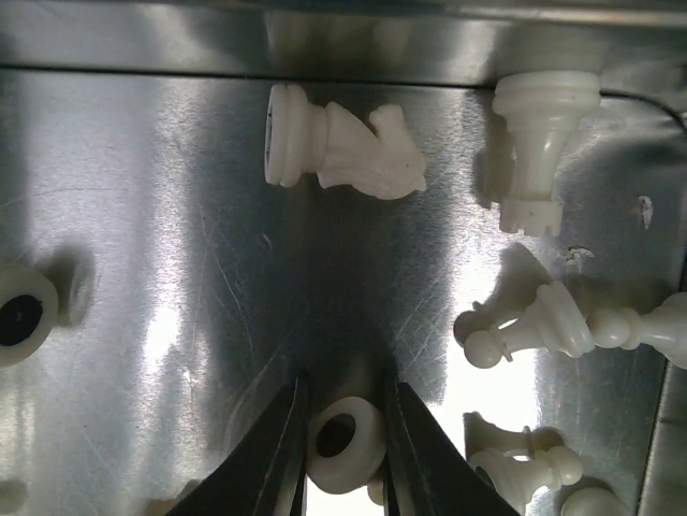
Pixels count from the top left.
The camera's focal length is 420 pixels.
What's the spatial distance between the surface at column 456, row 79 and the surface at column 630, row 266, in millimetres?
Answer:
about 57 millimetres
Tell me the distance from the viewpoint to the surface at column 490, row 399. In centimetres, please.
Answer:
about 9.8 centimetres
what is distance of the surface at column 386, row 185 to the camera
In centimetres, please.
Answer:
about 8.1 centimetres
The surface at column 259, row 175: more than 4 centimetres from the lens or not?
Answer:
yes
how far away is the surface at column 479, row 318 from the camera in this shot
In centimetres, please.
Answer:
about 9.4 centimetres
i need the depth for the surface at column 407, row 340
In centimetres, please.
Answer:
about 9.5 centimetres
